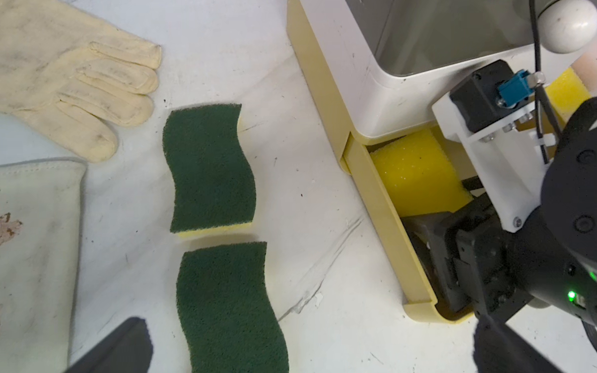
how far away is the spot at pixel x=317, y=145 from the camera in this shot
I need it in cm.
34.1 centimeters from the camera.
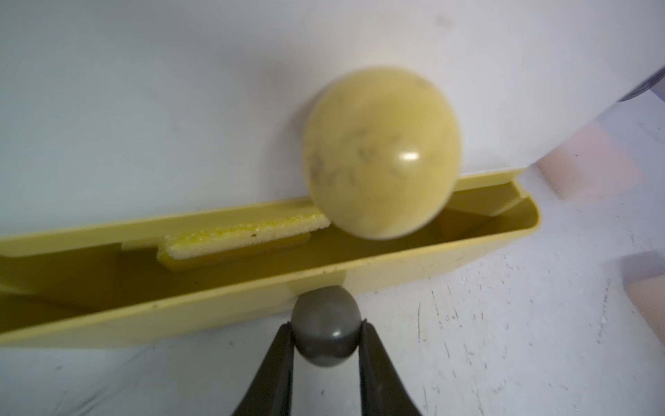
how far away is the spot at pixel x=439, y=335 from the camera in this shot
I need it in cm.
13.6 centimeters from the camera.
